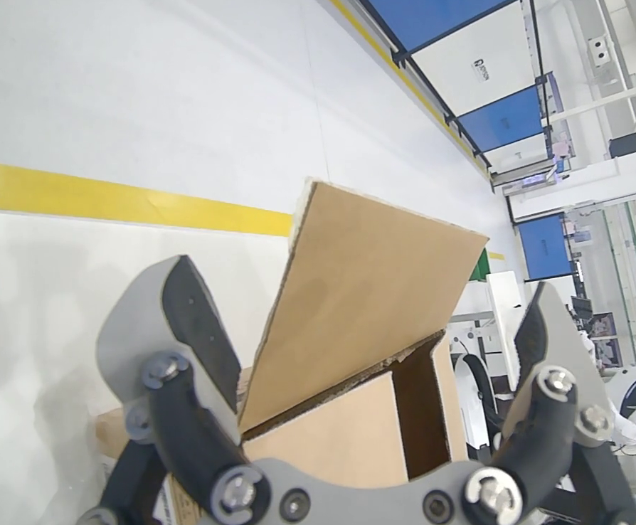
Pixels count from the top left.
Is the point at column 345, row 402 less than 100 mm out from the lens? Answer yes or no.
No.
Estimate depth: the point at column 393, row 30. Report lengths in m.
2.55 m.
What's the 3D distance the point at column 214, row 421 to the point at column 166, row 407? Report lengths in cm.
1 cm.
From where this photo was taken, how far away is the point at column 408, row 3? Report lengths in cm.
229 cm.
